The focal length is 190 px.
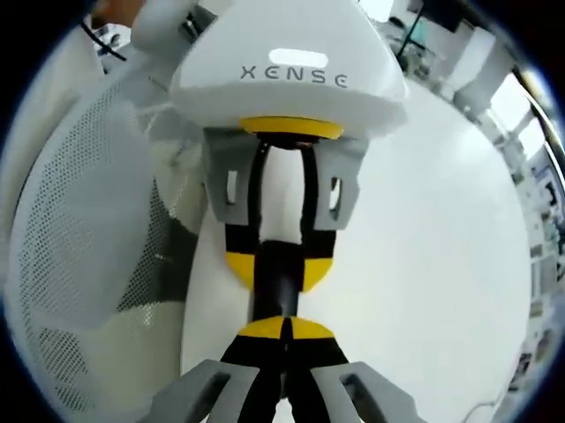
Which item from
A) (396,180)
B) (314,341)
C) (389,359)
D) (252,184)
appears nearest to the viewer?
(314,341)

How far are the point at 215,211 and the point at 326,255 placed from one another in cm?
8.1

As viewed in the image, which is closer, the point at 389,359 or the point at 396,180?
the point at 389,359

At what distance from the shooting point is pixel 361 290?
171mm

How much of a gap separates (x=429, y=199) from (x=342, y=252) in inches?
6.96

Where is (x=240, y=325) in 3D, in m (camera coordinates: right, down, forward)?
(-0.039, 0.092, 0.150)

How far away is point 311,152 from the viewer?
0.098m

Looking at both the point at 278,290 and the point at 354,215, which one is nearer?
the point at 278,290

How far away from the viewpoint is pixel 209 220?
0.587 feet

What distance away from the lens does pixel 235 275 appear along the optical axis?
0.540ft

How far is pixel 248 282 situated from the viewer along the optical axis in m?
0.148

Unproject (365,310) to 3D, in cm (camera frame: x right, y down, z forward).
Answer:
(8.3, 8.7, 16.4)

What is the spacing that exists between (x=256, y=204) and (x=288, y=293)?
0.081 m

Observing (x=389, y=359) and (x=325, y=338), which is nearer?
(x=325, y=338)

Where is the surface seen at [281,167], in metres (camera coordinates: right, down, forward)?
(-0.003, -0.066, 0.209)

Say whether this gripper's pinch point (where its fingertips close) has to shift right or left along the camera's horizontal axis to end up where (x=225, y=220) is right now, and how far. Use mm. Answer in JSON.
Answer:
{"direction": "left", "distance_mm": 49}

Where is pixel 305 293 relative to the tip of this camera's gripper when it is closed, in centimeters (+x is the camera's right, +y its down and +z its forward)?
(0.9, 0.8, 3.9)

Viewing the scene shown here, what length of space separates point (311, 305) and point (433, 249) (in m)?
0.182

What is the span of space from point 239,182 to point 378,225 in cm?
16.3

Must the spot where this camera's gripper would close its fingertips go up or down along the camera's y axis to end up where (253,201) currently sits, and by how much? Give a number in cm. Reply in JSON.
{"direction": "up", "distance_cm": 7.1}

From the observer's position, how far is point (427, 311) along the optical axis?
163 mm

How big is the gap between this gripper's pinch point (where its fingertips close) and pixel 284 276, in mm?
32

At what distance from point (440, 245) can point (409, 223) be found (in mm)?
67

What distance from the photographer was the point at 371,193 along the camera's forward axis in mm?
209

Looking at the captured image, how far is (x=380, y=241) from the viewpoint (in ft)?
0.620

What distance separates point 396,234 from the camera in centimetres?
19.4

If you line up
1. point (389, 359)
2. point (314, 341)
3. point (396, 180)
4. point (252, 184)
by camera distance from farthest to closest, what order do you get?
point (396, 180), point (389, 359), point (252, 184), point (314, 341)
